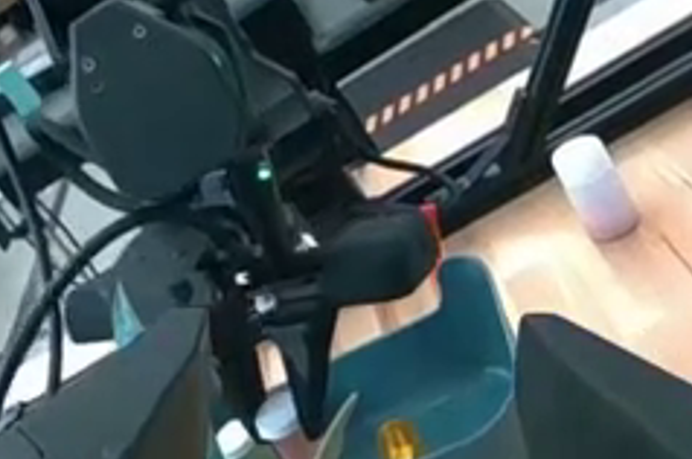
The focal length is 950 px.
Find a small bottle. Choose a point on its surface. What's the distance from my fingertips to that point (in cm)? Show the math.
Where the fingertips would meet: pixel (369, 350), depth: about 11.0 cm
Small bottle: pixel (580, 158), depth: about 56.1 cm
Forward = object depth - fingertip depth = 56.1 - 11.0 = 45.1 cm
Right of the fingertips: about 16.8 cm
Down from the fingertips: about -3.5 cm
Straight-line distance = sqrt(forward^2 + right^2 + down^2) = sqrt(45.1^2 + 16.8^2 + (-3.5)^2) = 48.3 cm
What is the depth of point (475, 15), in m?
1.014
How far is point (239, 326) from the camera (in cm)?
43.6
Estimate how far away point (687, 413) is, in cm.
7.8
